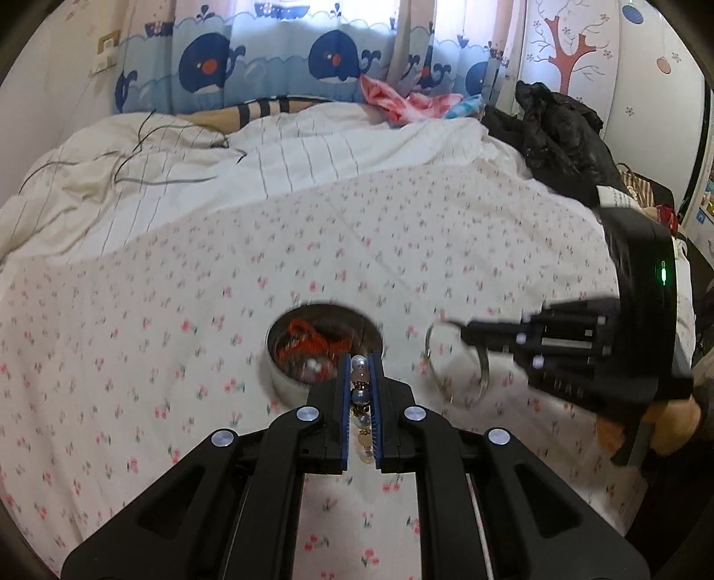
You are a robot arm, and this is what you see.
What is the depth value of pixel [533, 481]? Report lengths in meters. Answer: 0.047
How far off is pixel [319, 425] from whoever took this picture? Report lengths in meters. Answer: 0.076
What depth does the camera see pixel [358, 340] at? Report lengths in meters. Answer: 0.249
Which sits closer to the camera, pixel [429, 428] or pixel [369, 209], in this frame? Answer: pixel [429, 428]
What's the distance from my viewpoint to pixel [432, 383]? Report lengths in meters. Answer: 0.240
